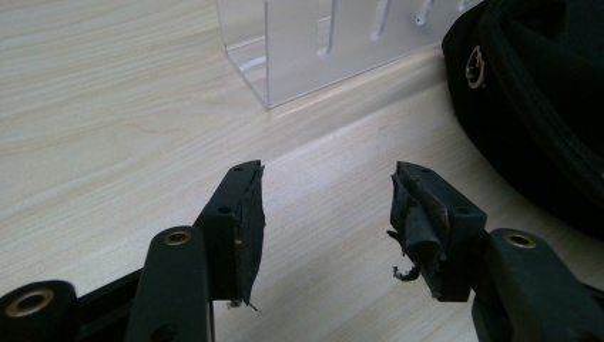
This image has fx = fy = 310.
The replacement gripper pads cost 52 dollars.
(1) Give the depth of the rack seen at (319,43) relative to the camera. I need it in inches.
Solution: Roughly 7.0 inches from the viewpoint.
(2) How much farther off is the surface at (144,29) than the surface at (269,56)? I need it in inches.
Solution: About 2.7 inches further away.
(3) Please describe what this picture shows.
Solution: The picture shows two black gripper fingers with frayed pads above a light wood-grain surface, with a clear plastic slotted object at the top and a black object bearing a small emblem at the right.
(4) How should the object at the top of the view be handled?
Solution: Grip it gently to avoid scratches or cracks.
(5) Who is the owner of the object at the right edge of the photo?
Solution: The owner cannot be determined from the photo.
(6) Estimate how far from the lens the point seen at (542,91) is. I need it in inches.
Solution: 6.0 inches.
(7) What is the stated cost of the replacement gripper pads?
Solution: 52 dollars.
